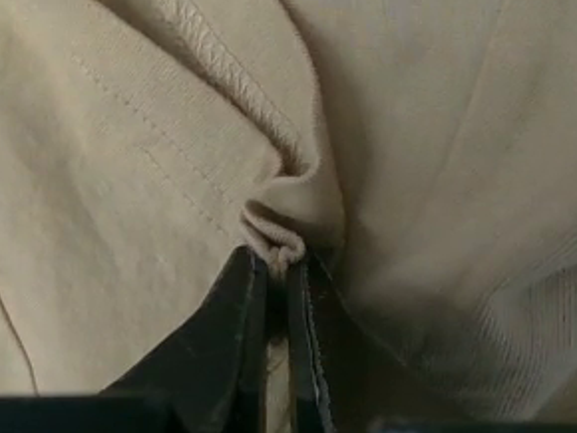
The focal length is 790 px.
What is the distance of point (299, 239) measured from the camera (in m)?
0.139

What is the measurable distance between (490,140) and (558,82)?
0.014 m

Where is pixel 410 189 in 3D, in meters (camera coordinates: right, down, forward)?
(0.021, -0.005, 0.133)

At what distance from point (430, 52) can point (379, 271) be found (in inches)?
1.53

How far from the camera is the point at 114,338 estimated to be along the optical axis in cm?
16.9

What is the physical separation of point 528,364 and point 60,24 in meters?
0.105

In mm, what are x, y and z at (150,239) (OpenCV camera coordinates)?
(-28, 4, 158)

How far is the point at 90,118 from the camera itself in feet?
0.505

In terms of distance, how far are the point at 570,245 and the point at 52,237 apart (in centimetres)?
10.4

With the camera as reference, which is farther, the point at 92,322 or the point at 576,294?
the point at 92,322

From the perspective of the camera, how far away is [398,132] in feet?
0.431

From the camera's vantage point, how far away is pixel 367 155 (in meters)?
0.135

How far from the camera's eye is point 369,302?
14.0 centimetres

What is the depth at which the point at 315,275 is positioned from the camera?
0.127m

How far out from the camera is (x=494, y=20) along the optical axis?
0.119 meters

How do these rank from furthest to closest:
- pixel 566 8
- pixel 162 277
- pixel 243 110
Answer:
pixel 162 277 > pixel 243 110 > pixel 566 8

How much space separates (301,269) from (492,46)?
4.7 cm

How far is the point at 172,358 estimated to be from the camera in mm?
92

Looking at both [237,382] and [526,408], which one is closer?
[237,382]

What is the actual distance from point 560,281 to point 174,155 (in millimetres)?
71

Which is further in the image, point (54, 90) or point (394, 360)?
point (54, 90)

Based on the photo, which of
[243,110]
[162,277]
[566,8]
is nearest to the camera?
[566,8]

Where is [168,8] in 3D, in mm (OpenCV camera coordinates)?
(-22, -38, 140)
